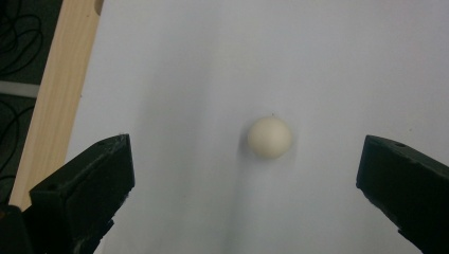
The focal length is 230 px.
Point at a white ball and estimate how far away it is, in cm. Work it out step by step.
Position in the image: (270, 138)
Edge pixels: (255, 122), (284, 151)
Size in the image = sqrt((284 - 255)^2 + (151 - 122)^2) = 41 px
Actual size: about 3.7 cm
Distance = focal length * actual size / size in the image = 230 * 3.7 / 41 = 20.8 cm
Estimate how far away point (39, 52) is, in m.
1.261
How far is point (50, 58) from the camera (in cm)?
34.6
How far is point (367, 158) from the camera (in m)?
0.074
